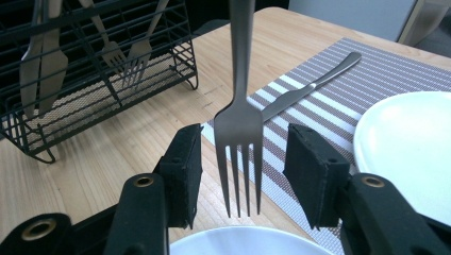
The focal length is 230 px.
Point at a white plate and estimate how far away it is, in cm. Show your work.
Location: (231, 240)
Edges: (179, 240), (308, 240)
Apparent span = 308 - 179 = 129 px
True span ≈ 8.8 cm
Depth = focal length × true span / apparent span = 230 × 8.8 / 129 = 15.7 cm
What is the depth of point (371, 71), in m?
0.311
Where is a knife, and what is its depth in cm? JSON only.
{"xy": [294, 96], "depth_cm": 28.3}
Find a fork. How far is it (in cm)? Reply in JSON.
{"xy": [238, 119], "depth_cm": 8.6}
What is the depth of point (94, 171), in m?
0.238
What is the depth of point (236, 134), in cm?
8.8
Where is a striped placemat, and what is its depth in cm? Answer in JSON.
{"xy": [387, 75], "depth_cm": 30.0}
